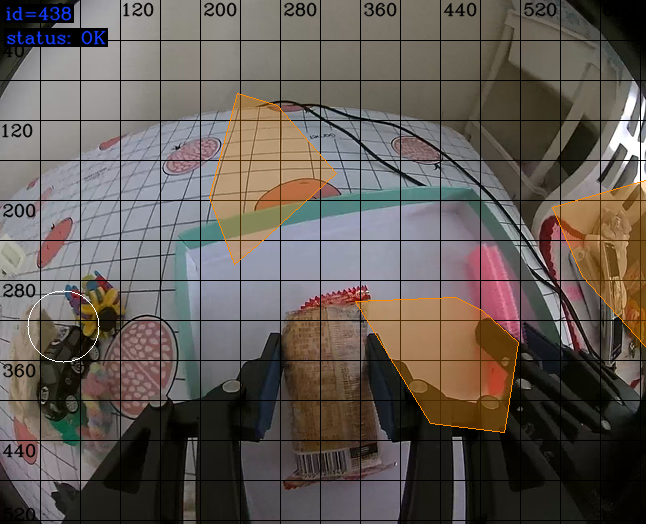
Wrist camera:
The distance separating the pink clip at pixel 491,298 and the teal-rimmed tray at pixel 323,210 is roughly 5.1 inches.
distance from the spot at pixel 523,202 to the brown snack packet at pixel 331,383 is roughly 14.9 inches
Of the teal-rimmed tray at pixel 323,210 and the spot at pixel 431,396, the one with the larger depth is the teal-rimmed tray at pixel 323,210.
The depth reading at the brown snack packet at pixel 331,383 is 3.8 inches.
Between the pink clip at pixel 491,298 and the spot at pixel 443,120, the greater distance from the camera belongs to the spot at pixel 443,120.
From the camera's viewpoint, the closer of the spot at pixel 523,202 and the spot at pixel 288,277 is the spot at pixel 288,277.
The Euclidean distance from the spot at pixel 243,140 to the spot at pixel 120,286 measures 7.6 inches.
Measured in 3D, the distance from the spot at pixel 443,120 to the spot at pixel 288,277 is 17.9 inches.
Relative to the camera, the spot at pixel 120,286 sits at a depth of 5.6 inches.
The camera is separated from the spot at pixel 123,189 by 7.5 inches.
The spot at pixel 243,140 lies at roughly 9.1 inches from the camera.
